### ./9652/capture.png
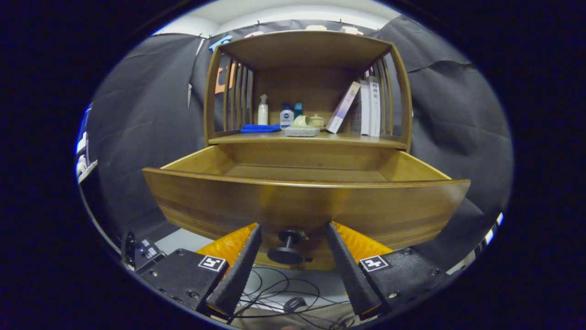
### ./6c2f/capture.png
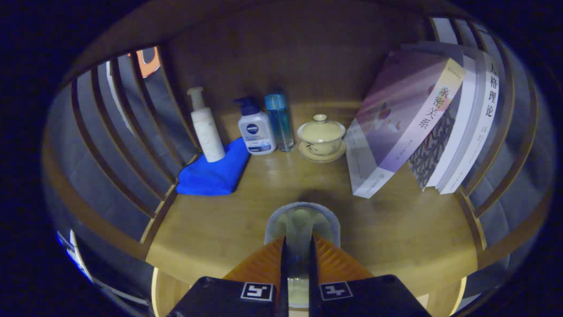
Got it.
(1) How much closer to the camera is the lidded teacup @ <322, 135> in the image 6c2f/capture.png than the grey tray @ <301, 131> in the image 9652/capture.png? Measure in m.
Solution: 0.065 m
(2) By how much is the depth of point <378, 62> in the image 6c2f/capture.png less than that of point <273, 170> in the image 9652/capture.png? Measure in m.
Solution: 0.221 m
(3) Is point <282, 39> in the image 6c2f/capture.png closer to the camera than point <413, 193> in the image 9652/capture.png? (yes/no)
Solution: No
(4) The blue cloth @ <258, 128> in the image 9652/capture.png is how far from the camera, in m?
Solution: 0.541 m
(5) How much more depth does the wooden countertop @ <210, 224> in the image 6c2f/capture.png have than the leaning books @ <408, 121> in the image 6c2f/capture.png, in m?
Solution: 0.096 m
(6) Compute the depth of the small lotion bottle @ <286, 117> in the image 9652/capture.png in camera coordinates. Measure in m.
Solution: 0.612 m
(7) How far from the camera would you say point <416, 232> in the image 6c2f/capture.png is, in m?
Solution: 0.152 m
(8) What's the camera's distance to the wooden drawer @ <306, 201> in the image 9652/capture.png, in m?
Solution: 0.135 m
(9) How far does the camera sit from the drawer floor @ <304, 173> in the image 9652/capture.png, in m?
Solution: 0.426 m
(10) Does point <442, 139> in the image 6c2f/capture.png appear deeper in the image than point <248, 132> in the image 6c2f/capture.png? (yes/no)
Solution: No
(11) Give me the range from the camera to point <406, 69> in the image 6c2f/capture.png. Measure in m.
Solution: 0.147 m
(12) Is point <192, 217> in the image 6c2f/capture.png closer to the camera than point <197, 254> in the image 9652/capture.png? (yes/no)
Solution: No
